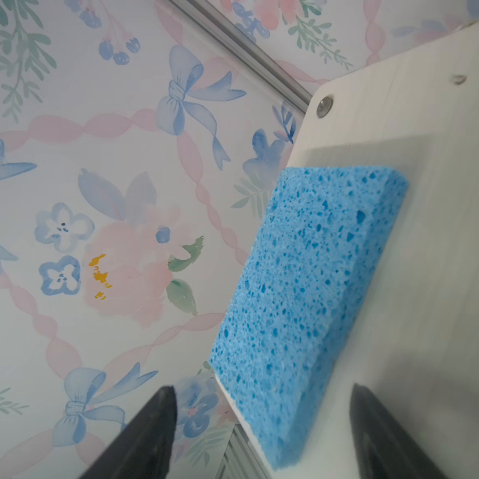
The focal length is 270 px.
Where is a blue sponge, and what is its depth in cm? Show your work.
Location: (330, 215)
Opposite edges: (247, 421), (349, 167)
Size in pixels = sqrt((349 - 247)**2 + (421 - 167)**2) = 274 px
True size ~ 11.9 cm
Depth = focal length * true size / size in pixels = 270 * 11.9 / 274 = 11.7 cm
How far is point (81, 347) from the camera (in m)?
0.470
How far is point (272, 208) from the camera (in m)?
0.164
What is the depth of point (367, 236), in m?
0.106
